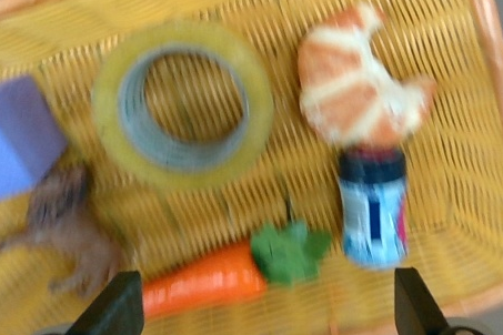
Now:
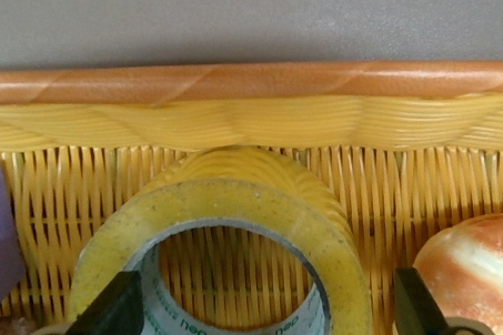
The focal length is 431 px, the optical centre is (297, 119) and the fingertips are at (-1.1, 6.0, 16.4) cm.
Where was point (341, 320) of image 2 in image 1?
[253, 92]
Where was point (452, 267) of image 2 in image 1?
[313, 47]
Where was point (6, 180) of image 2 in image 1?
[37, 85]
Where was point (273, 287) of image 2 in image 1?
[224, 105]
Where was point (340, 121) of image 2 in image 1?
out of view
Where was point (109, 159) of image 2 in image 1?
[95, 52]
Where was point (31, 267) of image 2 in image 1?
[71, 141]
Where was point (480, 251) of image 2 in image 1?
[325, 30]
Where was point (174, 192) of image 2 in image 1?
[131, 39]
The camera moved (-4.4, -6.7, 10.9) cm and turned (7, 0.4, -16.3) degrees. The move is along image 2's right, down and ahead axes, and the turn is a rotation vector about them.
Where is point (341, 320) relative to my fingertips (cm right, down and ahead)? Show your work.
In image 1: (253, 92)
Lens distortion: small
Without the rotation = (253, 92) rotated by (-7, -0.4, 16.3) degrees = (252, 132)
Disparity in y = 132 - 320 = -188 px
Pixels from centre = 132 - 119 = 13 px
Depth = (focal length * move down - pixels from centre * move ahead) / disparity = (431 * (-6.7) - 13 * 10.9) / (-188) = (-2887.7 - 141.7) / (-188) = -3029.4 / (-188) = 16.1 cm
Right of the camera = (x - centre x) * depth / focal length = (341 - 297) * 16.1 / 431 = 1.6 cm
Down from the camera = (y - centre y) * depth / focal length = (320 - 119) * 16.1 / 431 = 7.5 cm
Offset = (right, down, depth) - fingertips = (1.6, 7.5, 16.1) - (-1.1, 6.0, 16.4) = (2.7, 1.5, -0.3) cm
Would closing now pinch that exact spot? maybe
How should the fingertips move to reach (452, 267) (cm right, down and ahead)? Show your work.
In image 1: (313, 47)
Lens distortion: small
Without the rotation = (313, 47) rotated by (-7, -0.4, 16.3) degrees = (322, 106)
Disparity in y = 106 - 267 = -161 px
Pixels from centre = 106 - 119 = -13 px
Depth = (focal length * move down - pixels from centre * move ahead) / disparity = (431 * (-6.7) - (-13) * 10.9) / (-161) = (-2887.7 - (-141.7)) / (-161) = -2746 / (-161) = 17.1 cm
Right of the camera = (x - centre x) * depth / focal length = (452 - 297) * 17.1 / 431 = 6.1 cm
Down from the camera = (y - centre y) * depth / focal length = (267 - 119) * 17.1 / 431 = 5.9 cm
Offset = (right, down, depth) - fingertips = (6.1, 5.9, 17.1) - (-1.1, 6.0, 16.4) = (7.2, -0.1, 0.7) cm
Would closing now pinch that exact spot? no
